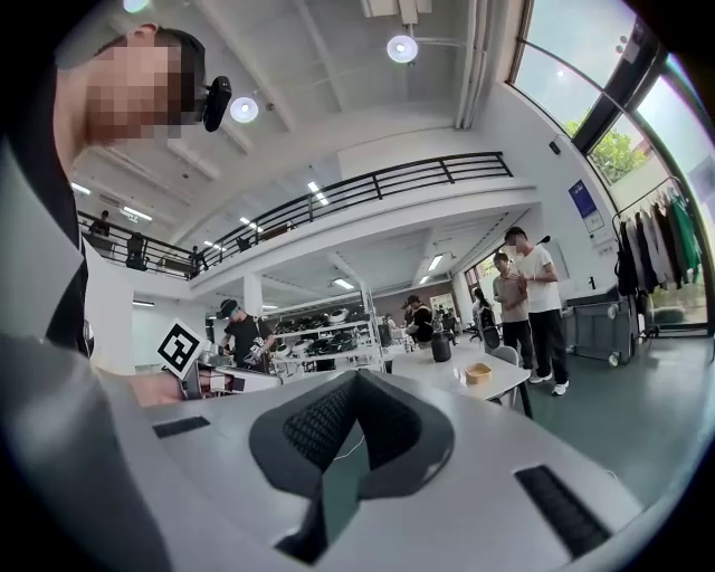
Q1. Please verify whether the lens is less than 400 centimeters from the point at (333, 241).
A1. yes

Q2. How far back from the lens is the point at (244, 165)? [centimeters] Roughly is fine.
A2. ~371 centimeters

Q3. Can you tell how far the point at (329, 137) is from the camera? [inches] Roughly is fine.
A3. ~127 inches

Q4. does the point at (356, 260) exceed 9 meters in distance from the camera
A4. no

